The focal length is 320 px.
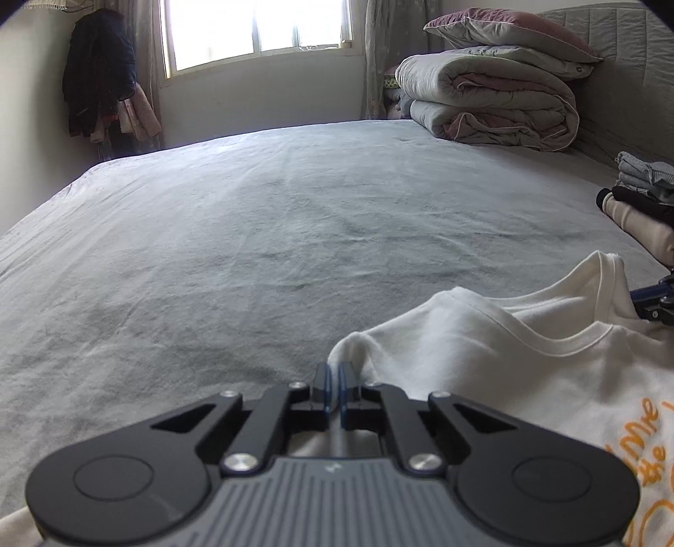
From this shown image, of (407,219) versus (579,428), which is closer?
(579,428)

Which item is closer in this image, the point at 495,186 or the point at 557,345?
the point at 557,345

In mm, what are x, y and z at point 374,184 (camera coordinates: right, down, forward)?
(61, -161, 428)

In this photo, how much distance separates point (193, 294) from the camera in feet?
0.777

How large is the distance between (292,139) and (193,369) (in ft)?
2.675

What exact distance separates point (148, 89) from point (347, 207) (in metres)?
2.274

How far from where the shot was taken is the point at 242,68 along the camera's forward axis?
67.73 inches

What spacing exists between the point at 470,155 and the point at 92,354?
707mm

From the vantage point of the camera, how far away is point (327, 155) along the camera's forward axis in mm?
605

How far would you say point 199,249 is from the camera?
0.990ft

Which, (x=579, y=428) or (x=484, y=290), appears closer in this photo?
(x=579, y=428)

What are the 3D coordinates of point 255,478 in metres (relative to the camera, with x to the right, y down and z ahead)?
(-0.015, 0.037, 0.055)

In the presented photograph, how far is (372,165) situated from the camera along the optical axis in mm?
522

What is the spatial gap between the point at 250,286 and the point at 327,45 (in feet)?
7.765

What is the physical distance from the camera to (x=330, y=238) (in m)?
0.297

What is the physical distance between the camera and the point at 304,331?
0.197 meters

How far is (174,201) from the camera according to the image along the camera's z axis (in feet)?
1.492

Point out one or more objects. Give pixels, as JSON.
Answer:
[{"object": "grey headboard", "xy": [623, 55]}]
